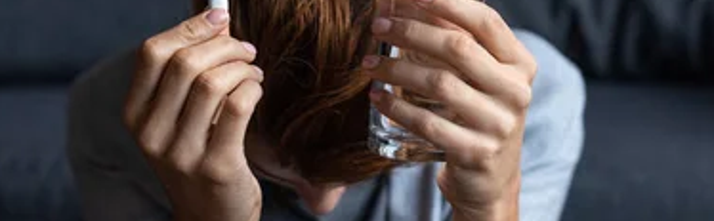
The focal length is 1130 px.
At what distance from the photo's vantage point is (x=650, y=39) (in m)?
1.69

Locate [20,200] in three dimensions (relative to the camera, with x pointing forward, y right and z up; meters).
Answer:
(1.35, -0.40, -0.11)

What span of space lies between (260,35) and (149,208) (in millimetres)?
322

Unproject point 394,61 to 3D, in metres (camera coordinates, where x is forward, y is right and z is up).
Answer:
(0.71, 0.02, 0.03)

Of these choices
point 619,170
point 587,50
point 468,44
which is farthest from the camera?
point 587,50

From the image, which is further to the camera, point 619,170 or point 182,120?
point 619,170

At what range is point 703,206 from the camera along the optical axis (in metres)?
1.30

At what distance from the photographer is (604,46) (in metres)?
1.69

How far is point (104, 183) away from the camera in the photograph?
1.07 m

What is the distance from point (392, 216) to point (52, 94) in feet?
2.58

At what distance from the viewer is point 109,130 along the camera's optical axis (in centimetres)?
109

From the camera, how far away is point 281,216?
109 cm

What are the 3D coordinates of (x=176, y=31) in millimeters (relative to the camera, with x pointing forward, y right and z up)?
(738, -117, 52)

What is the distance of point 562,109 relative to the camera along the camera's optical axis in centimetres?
110

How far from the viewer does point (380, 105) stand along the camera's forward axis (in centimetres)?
74

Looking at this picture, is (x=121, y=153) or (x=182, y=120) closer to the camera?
(x=182, y=120)

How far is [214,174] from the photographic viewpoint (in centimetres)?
79

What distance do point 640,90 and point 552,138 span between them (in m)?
0.64

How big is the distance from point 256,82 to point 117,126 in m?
0.39

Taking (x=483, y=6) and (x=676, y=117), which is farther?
(x=676, y=117)

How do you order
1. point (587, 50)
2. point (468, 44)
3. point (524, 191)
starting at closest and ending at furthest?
1. point (468, 44)
2. point (524, 191)
3. point (587, 50)

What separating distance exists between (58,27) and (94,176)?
27.3 inches

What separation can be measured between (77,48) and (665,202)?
907 millimetres
